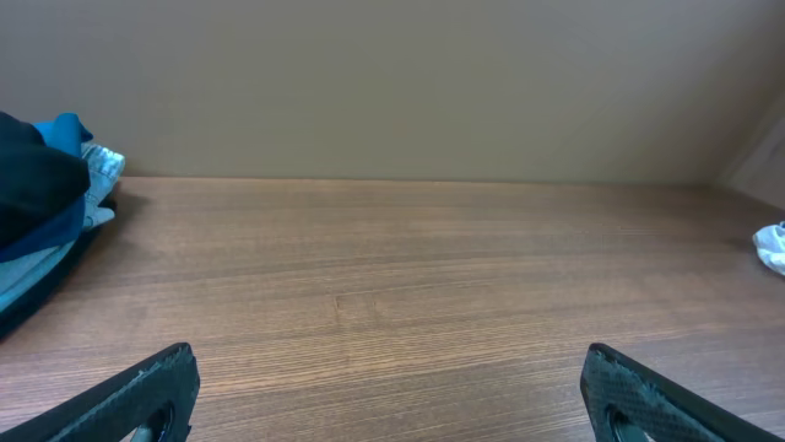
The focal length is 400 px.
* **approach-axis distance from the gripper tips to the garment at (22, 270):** 19.8 centimeters.
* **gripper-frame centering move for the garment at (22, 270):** Left by 30.1 centimeters, then down by 10.3 centimeters.
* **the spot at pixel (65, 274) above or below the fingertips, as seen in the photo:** Above.
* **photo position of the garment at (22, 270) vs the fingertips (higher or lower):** Higher.
